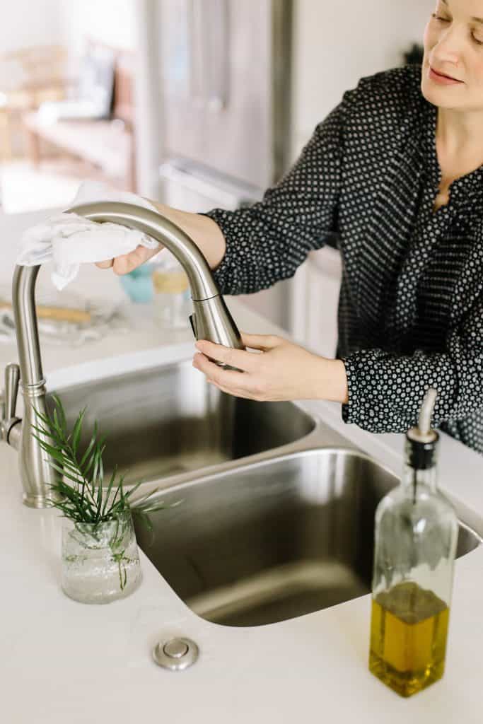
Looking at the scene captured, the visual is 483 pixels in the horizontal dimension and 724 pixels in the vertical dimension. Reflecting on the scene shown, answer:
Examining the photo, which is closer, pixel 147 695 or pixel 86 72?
pixel 147 695

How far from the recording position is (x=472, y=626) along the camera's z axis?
918 mm

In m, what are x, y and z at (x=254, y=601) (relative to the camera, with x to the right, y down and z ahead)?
(0.02, 0.36, 1.31)

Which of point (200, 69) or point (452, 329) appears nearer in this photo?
point (452, 329)

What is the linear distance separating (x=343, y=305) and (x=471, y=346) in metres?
0.49

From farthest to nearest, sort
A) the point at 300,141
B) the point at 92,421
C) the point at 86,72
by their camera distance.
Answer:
the point at 86,72, the point at 300,141, the point at 92,421

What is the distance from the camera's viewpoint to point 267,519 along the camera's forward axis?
1340 mm

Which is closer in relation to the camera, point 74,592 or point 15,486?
point 74,592

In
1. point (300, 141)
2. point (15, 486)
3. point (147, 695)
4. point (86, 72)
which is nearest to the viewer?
point (147, 695)

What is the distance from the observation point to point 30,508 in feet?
3.72

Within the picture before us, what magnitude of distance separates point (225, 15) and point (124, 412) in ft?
7.70

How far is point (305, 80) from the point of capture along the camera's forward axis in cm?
320

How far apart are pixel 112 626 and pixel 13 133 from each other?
7.27 meters

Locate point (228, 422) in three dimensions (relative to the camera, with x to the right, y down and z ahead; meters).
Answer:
(-0.03, 0.12, 1.66)

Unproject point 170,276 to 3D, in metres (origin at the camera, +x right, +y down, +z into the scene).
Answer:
(-0.14, -0.16, 1.67)

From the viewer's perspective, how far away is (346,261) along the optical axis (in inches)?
61.1

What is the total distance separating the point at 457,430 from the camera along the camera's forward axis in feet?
4.82

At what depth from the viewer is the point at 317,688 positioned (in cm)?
84

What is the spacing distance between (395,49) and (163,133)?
175 centimetres

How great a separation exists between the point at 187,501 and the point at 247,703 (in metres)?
0.43

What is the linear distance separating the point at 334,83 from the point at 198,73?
84 centimetres

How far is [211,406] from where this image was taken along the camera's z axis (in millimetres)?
1650

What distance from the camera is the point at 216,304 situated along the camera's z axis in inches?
38.3
